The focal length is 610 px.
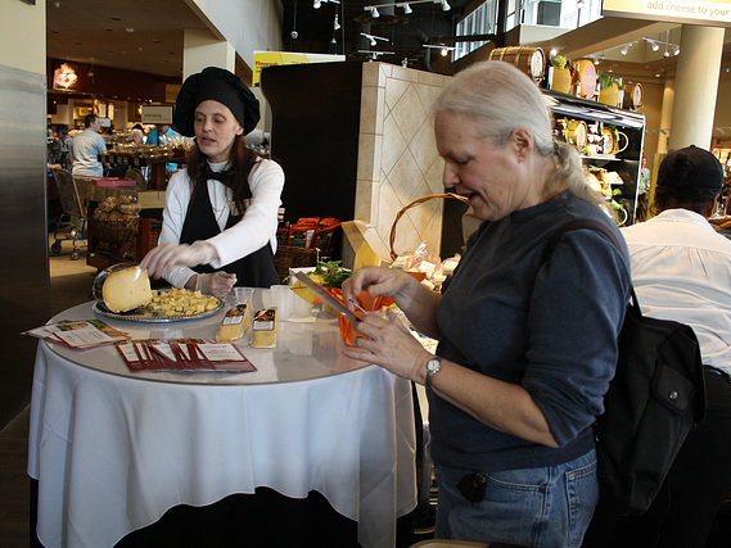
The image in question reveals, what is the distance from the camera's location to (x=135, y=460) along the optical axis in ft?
4.99

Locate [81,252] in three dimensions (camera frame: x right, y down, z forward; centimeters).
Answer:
(-425, -33, 921)

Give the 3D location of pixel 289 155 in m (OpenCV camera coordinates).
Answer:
(-0.70, -1.09, 5.68)

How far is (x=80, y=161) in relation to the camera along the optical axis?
10.0 metres

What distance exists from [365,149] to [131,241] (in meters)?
2.79

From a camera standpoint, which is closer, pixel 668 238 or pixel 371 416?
pixel 371 416

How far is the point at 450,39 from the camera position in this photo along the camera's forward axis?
13799 millimetres

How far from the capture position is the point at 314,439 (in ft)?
5.31

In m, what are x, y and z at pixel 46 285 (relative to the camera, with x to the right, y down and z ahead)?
(-2.07, 0.07, 3.99)

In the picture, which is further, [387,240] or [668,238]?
[387,240]

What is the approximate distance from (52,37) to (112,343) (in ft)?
48.7

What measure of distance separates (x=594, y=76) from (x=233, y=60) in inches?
295

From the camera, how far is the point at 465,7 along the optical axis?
20975 millimetres

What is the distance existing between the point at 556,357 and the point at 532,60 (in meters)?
4.27

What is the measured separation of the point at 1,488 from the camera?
116 inches

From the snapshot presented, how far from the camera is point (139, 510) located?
4.95ft

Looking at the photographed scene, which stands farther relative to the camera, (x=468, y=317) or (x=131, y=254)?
(x=131, y=254)

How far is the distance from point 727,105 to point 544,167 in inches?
659

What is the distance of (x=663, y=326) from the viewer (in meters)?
1.16

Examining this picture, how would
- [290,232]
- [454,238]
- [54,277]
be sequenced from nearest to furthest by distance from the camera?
[290,232] < [454,238] < [54,277]

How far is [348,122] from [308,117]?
454 millimetres

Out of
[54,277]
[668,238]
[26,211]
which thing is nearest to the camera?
[668,238]

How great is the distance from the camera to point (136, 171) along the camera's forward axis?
789cm
